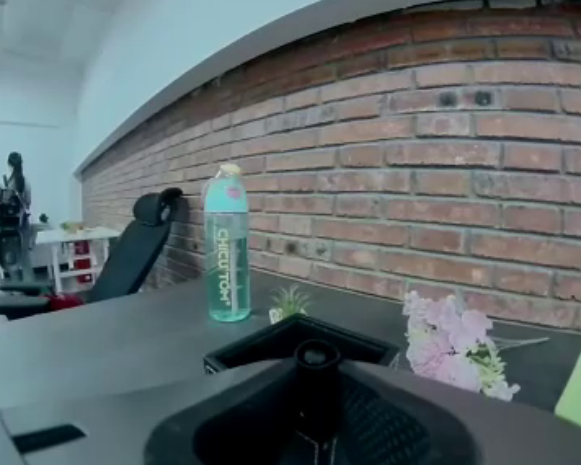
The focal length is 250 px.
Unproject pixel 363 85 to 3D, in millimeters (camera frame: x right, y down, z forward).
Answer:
(168, -360, 535)

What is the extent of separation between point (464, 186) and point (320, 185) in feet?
1.119

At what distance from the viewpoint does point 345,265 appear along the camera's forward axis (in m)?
0.595

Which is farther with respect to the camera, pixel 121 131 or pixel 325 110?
pixel 121 131

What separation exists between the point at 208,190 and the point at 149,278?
1274mm

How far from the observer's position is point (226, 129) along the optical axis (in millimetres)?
866

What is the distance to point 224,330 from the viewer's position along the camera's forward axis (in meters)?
0.402

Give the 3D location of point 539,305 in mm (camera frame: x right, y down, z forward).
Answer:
(475, 139, 323)

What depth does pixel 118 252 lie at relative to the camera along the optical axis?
103.6cm

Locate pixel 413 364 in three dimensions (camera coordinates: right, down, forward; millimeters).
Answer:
(144, 159, 248)

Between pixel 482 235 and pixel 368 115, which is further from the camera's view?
pixel 368 115

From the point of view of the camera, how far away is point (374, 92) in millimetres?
519

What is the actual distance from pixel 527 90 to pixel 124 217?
2.169 m

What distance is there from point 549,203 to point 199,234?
1.093 m

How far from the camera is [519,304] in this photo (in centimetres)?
34.8

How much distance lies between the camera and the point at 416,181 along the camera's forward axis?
1.561 ft

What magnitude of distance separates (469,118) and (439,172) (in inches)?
5.05

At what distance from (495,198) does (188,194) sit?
1.070m

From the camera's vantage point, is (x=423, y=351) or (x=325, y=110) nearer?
(x=423, y=351)

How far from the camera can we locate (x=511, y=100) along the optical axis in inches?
13.29

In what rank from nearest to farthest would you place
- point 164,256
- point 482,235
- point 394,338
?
point 394,338
point 482,235
point 164,256

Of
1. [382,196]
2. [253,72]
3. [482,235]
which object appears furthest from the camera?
[253,72]

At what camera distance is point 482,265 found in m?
0.397
